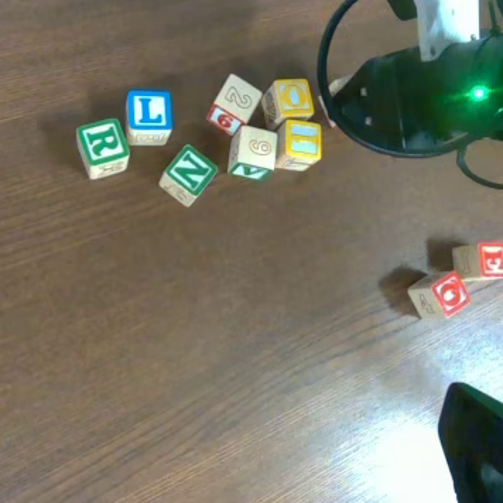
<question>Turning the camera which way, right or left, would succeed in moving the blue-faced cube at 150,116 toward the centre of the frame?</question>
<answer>left</answer>
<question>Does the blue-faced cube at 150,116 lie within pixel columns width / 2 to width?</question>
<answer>no</answer>
